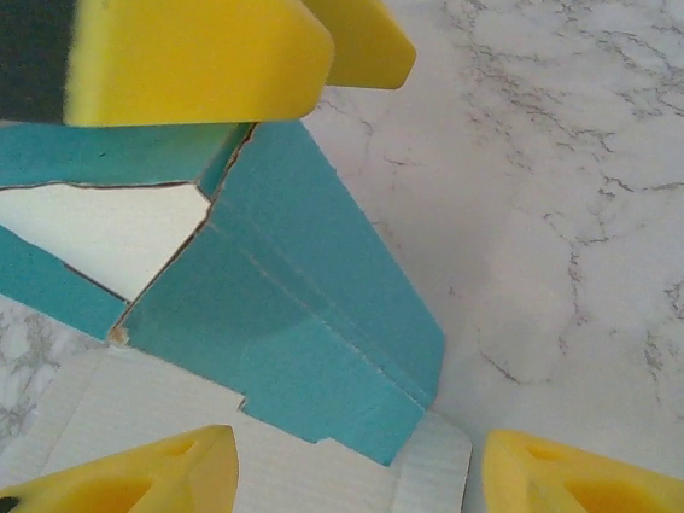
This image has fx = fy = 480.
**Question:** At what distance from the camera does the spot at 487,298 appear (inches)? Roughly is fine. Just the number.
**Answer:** 7

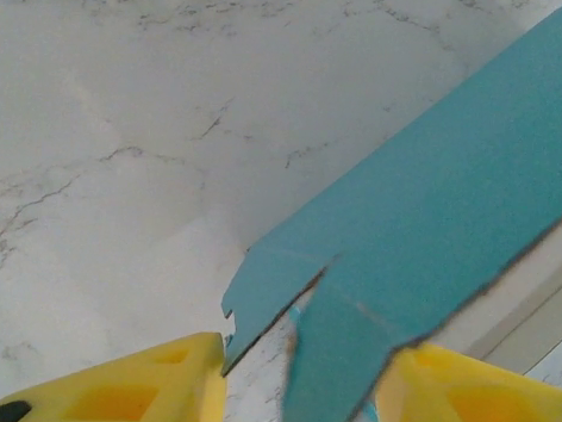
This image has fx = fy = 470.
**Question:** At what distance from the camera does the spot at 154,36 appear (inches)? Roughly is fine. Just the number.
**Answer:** 8

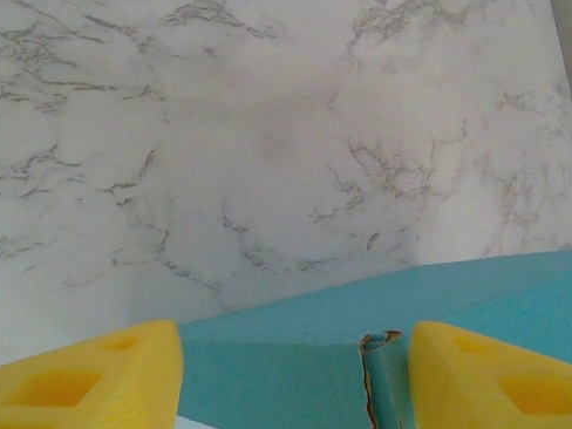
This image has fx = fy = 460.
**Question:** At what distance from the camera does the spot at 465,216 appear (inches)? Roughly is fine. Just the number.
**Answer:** 14

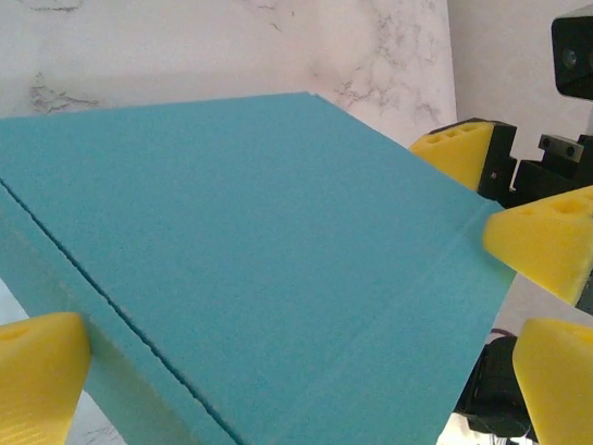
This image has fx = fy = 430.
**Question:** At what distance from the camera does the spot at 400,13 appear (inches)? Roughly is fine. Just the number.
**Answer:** 17

